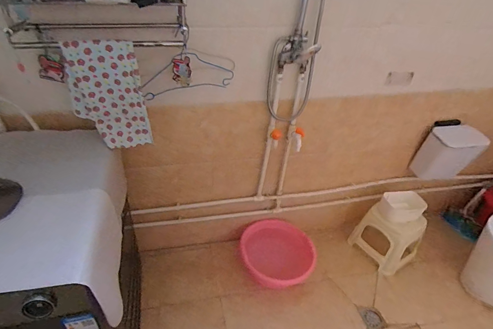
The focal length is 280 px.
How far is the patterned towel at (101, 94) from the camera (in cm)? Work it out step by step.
Edges: (95, 40), (117, 148)
Physical span ≈ 35.9 cm
Apparent span = √((117 - 95)² + (148 - 40)²) = 110 px
Depth = focal length × physical span / apparent span = 280 × 35.9 / 110 = 91.4 cm
